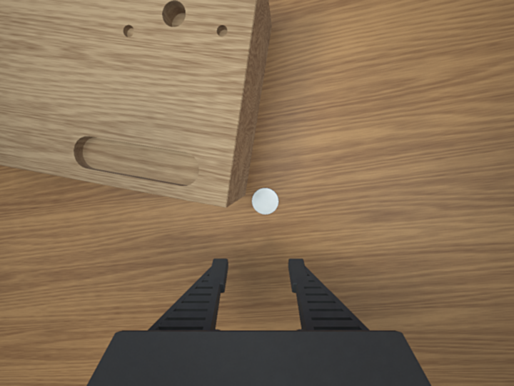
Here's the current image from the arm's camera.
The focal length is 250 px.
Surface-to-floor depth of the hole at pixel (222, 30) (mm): 5 mm
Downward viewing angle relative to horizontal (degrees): 80°
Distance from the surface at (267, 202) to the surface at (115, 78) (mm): 127 mm
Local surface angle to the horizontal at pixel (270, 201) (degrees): 0°
